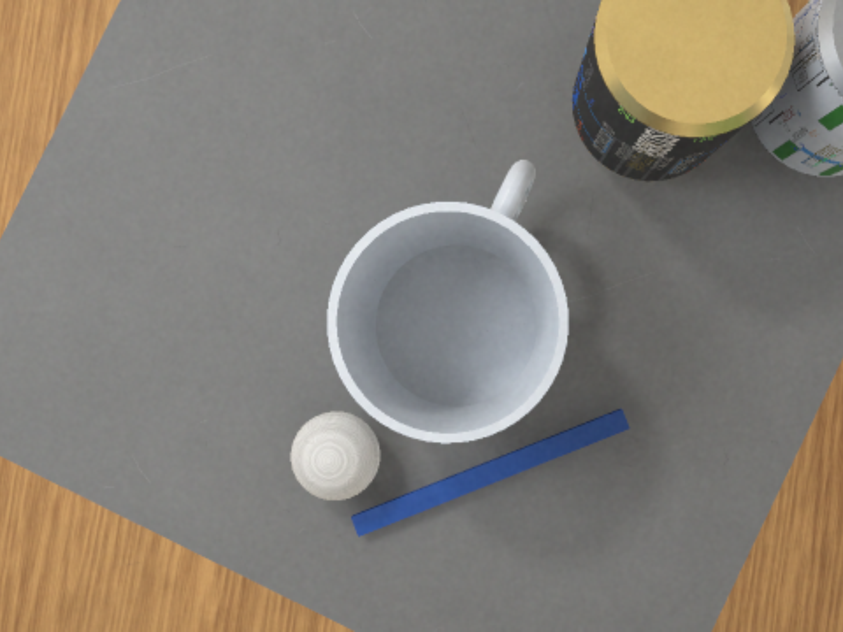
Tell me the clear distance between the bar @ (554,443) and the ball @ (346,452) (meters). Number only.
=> 0.013
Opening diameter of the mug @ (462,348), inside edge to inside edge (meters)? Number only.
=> 0.085
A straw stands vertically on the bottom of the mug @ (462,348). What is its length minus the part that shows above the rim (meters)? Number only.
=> 0.089
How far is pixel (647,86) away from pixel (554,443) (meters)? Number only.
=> 0.176
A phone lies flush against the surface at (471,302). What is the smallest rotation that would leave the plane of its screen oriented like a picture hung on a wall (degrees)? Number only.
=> 90
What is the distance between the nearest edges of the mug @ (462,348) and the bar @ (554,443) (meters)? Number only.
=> 0.023
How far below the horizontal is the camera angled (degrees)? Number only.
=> 86
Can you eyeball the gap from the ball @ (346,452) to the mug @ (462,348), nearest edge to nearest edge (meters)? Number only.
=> 0.017
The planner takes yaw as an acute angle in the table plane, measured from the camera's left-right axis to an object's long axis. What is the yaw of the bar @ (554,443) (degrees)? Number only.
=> 22
